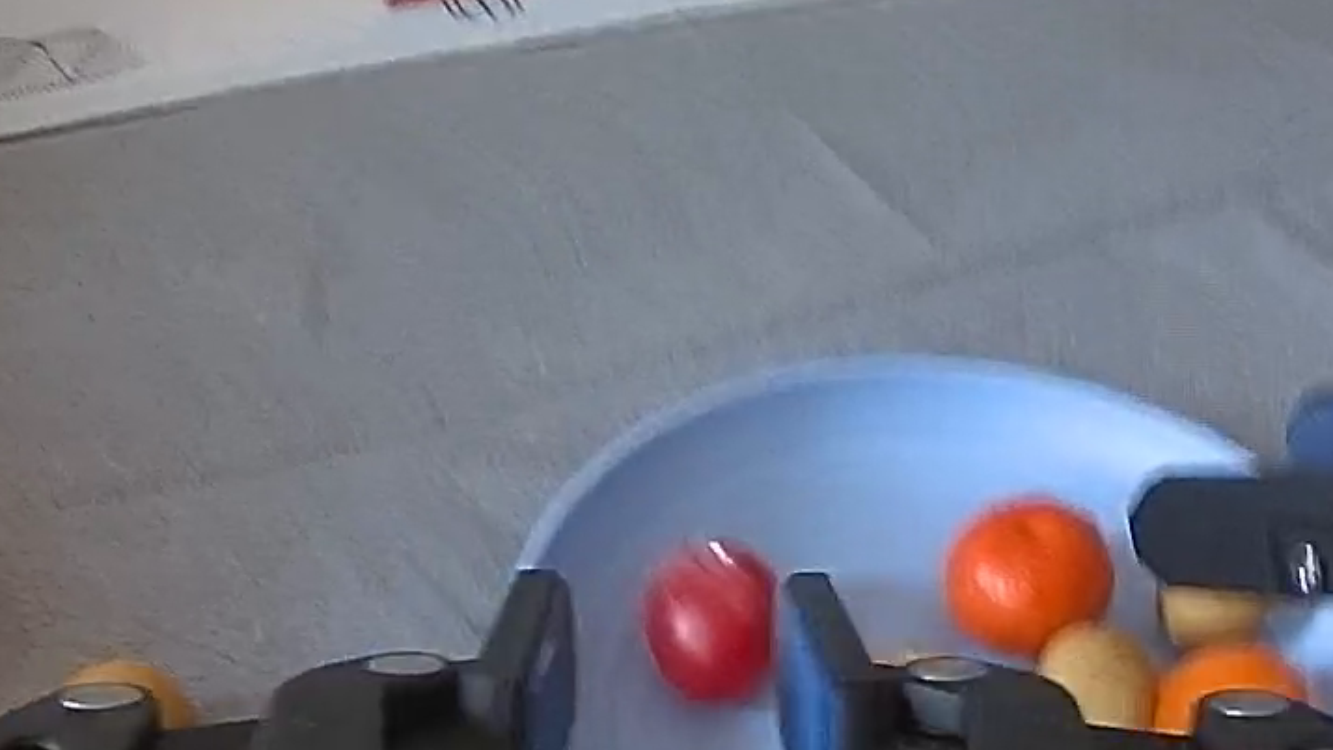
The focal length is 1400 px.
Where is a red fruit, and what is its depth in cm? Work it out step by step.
Location: (703, 622)
Opposite edges: (702, 700), (713, 541)
Span in the image = sqrt((713 - 702)**2 + (700 - 541)**2) = 159 px
Physical span ~ 3.3 cm
Depth = focal length * physical span / span in the image = 1400 * 3.3 / 159 = 29.1 cm
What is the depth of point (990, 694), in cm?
10.2
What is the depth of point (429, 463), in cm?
35.0
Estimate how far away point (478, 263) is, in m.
0.43
